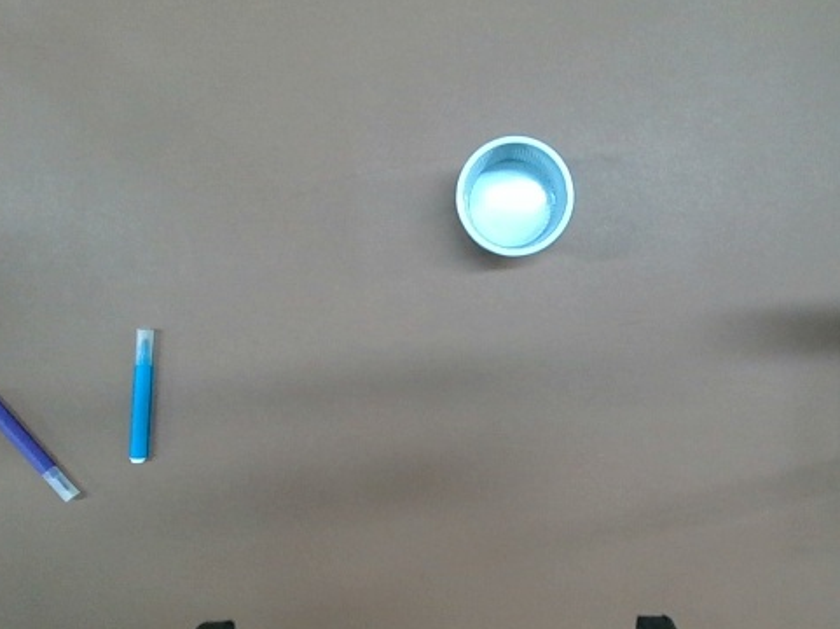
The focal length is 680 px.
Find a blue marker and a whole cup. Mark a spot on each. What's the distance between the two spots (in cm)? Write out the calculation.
Blue marker: at (142, 364), depth: about 63.7 cm
Whole cup: at (516, 193), depth: about 60.0 cm
Difference in the image plane: about 38.3 cm
Depth difference = 63.7 - 60.0 = 3.7 cm
Straight-line distance = sqrt(difference in the image plane^2 + depth difference^2) = sqrt(38.3^2 + 3.7^2) = 38.5 cm
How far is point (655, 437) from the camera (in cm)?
64.5
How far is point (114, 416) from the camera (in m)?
0.656
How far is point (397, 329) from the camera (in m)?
0.633
